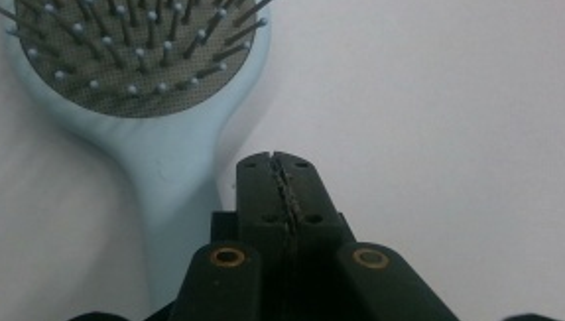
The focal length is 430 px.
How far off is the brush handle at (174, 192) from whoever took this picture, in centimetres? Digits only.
9.3
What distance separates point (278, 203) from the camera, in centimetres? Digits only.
8.4
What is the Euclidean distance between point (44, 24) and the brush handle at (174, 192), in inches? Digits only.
1.8
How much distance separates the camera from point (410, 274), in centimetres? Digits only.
7.0
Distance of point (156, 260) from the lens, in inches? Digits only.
3.6
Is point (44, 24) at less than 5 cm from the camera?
no
